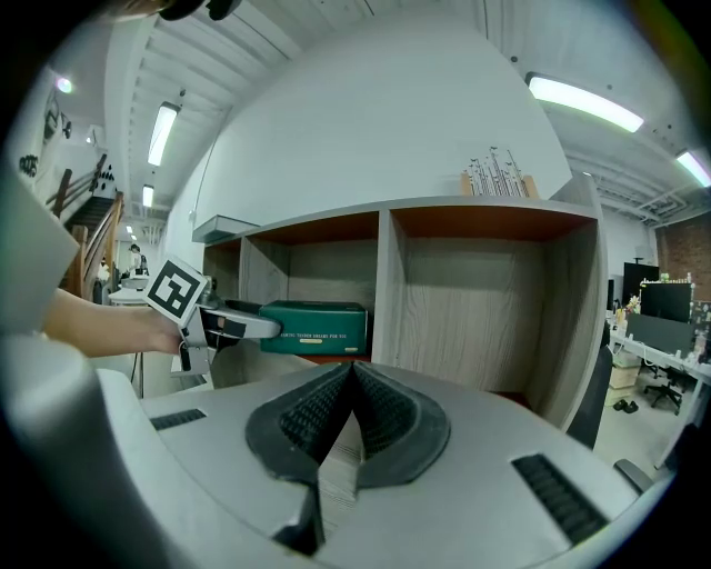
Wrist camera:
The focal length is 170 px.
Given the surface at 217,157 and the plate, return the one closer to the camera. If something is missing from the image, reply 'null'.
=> null
Locate the pack and estimate the distance from the camera (m). If something is missing from the image, reply 'null'.
=> 314,329, 0.221 m
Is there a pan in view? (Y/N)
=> N
